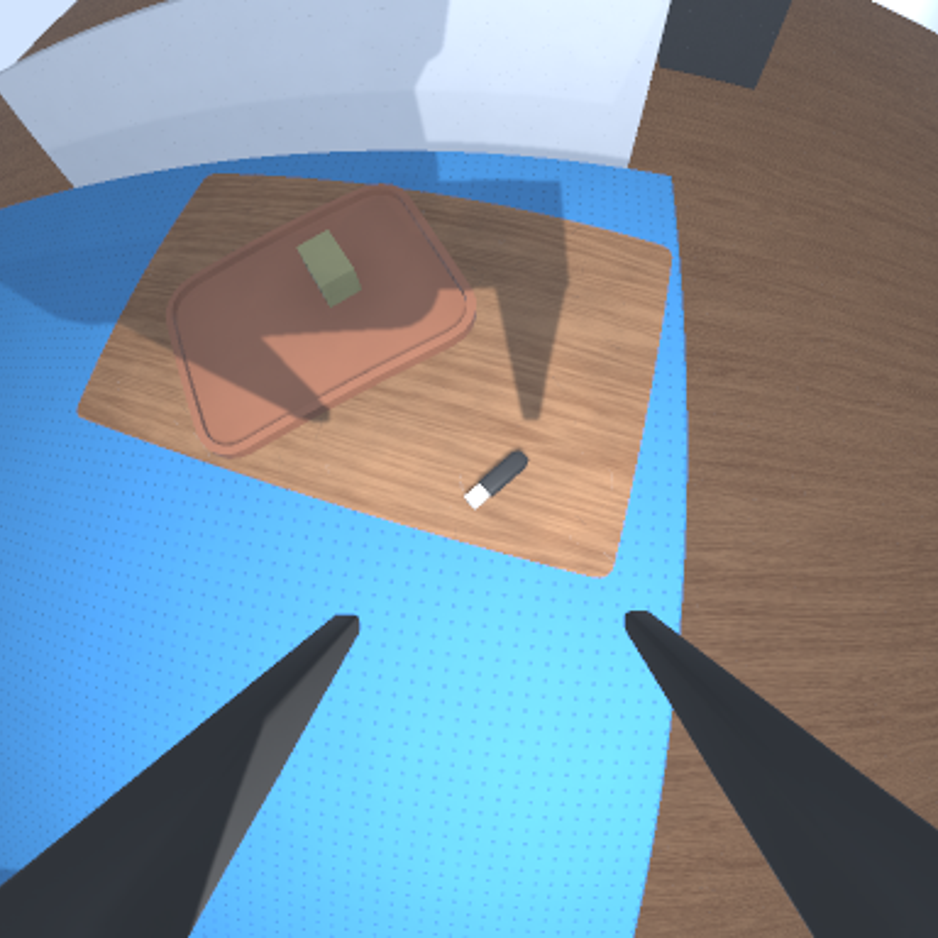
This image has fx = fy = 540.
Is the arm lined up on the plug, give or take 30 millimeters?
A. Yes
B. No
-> A. Yes
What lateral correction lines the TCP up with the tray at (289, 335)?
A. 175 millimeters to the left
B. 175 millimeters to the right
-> A. 175 millimeters to the left
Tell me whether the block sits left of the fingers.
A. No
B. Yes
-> B. Yes
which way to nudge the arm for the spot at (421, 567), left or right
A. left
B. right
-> A. left
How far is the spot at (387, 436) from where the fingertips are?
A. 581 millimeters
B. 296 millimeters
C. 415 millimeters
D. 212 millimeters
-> B. 296 millimeters
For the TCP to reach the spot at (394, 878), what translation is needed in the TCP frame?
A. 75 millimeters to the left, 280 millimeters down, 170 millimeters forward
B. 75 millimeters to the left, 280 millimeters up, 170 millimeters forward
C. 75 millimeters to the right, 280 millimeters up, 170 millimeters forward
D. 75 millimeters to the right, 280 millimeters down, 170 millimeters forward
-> A. 75 millimeters to the left, 280 millimeters down, 170 millimeters forward
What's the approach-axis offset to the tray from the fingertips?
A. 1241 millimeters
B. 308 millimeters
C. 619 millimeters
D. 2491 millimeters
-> B. 308 millimeters
